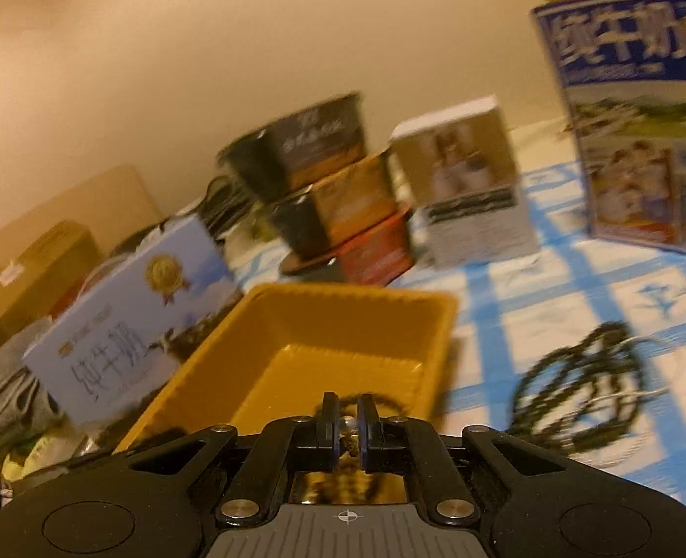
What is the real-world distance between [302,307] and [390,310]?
93 mm

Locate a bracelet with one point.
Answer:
(348, 434)

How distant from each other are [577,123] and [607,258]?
15.2 cm

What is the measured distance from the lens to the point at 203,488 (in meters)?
0.062

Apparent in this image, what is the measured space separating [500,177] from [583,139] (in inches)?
4.36

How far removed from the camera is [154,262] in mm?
380

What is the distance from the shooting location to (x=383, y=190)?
0.469 metres

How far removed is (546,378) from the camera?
243 mm

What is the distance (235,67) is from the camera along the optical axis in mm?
1119

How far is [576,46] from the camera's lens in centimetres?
25.8

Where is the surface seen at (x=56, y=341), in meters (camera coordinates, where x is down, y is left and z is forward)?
(0.059, 0.313, 0.305)

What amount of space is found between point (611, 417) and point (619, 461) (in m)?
0.035

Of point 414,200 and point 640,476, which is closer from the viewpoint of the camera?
point 640,476

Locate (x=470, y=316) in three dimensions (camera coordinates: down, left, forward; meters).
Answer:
(0.036, -0.130, 0.357)

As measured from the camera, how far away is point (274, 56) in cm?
108.3

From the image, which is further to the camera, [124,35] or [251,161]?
[124,35]

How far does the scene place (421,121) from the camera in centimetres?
40.8

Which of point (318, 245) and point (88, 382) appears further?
point (318, 245)
